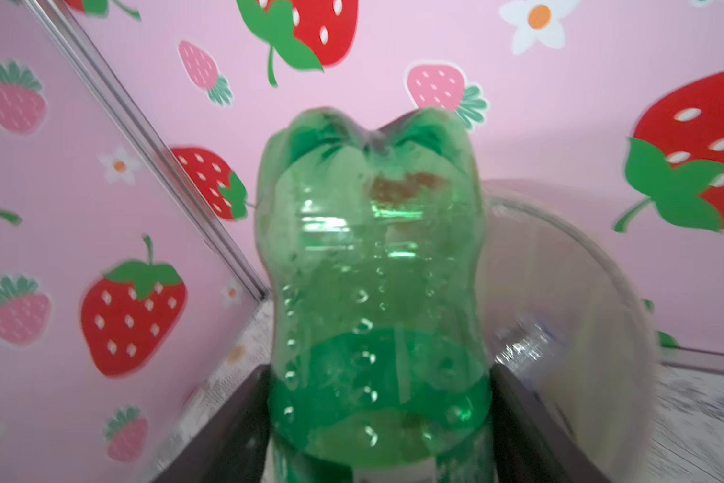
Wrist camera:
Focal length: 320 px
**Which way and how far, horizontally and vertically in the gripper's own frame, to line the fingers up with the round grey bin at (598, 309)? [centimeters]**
right by 15.6, down by 7.9

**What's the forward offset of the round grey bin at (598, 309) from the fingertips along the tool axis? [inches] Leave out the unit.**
4.2

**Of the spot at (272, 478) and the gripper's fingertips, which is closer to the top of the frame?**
the gripper's fingertips

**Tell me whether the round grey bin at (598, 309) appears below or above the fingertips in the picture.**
above

